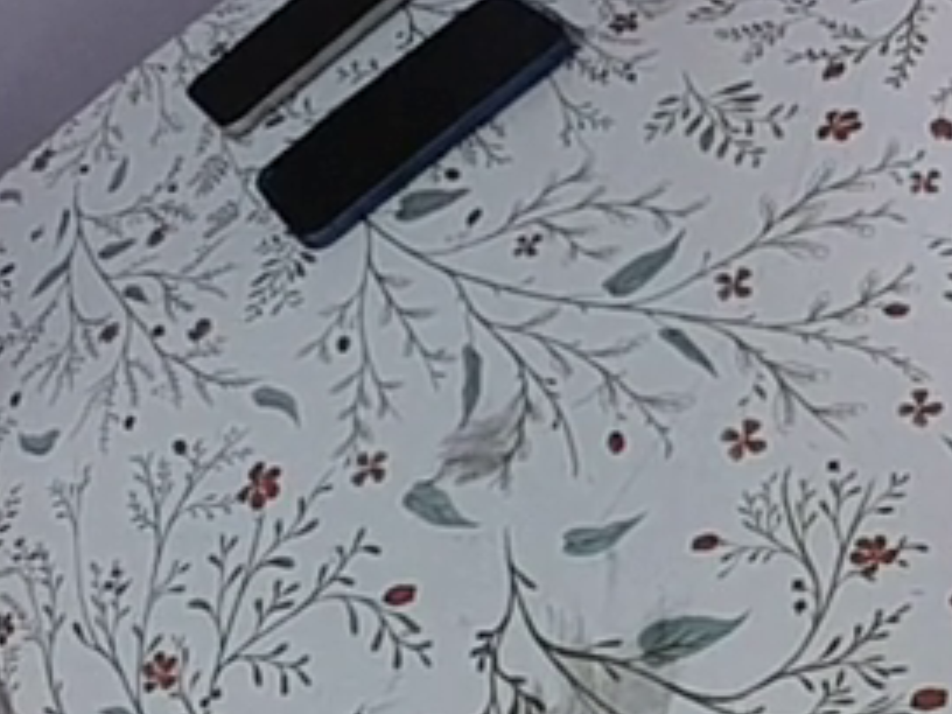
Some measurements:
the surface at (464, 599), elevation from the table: 0 cm
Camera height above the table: 30 cm
